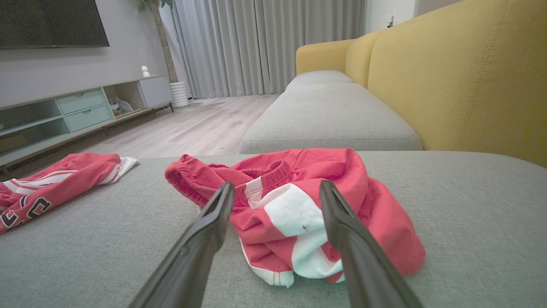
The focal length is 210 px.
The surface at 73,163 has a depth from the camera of 405 mm.
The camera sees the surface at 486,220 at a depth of 227 mm.
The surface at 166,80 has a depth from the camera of 2781 mm.
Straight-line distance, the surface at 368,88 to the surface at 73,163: 1556 mm.
